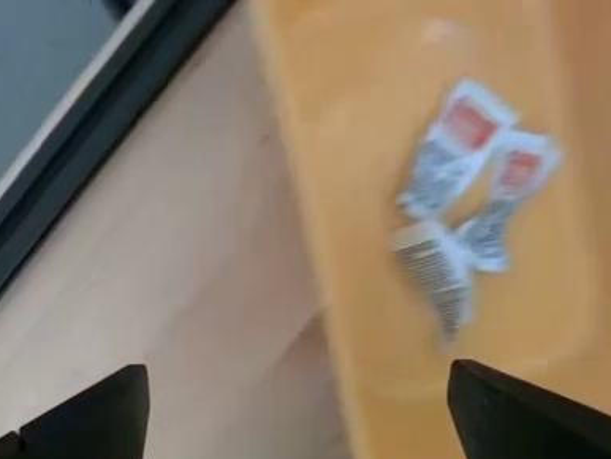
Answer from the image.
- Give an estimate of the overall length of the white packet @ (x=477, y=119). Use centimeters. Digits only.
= 6.2
